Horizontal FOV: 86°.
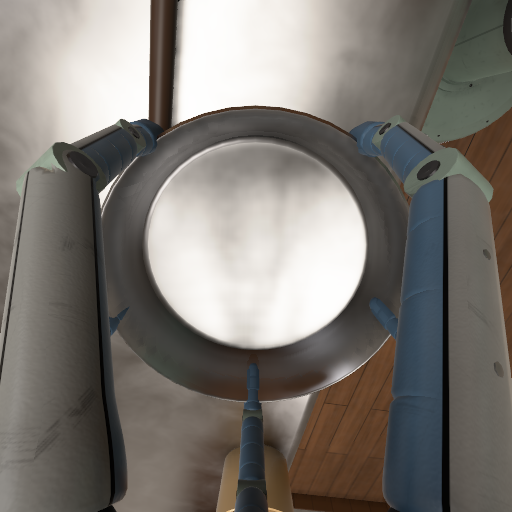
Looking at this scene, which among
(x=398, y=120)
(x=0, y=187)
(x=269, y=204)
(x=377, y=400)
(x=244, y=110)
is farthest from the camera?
(x=377, y=400)

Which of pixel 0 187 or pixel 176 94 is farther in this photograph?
pixel 0 187

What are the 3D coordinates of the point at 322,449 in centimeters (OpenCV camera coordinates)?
(42.6, 123.9, 174.4)

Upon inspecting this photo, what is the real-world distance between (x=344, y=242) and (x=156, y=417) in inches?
12.81

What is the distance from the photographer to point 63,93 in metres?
0.197

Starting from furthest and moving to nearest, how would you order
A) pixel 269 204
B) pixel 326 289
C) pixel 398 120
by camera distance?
pixel 326 289 > pixel 269 204 > pixel 398 120

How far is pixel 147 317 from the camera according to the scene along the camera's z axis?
0.615 feet

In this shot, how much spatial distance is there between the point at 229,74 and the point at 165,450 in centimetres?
44.9

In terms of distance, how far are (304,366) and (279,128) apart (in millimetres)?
159

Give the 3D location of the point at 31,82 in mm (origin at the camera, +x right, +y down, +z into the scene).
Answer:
(-160, -124, 194)

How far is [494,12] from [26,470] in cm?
76.5

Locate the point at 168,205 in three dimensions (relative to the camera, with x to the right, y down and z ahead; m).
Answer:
(-0.058, -0.034, 0.181)

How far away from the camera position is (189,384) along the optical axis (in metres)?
0.182

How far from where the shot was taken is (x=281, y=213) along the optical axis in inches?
7.22

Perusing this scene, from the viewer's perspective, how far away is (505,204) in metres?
1.072

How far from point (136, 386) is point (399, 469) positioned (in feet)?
1.158

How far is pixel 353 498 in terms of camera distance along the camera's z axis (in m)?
1.986

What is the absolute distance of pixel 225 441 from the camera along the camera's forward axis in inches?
14.39

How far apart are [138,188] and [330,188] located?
0.117 meters

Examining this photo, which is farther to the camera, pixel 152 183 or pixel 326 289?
pixel 326 289

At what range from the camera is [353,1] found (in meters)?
0.174

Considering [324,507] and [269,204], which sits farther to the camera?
[324,507]

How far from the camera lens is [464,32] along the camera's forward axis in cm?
54.1
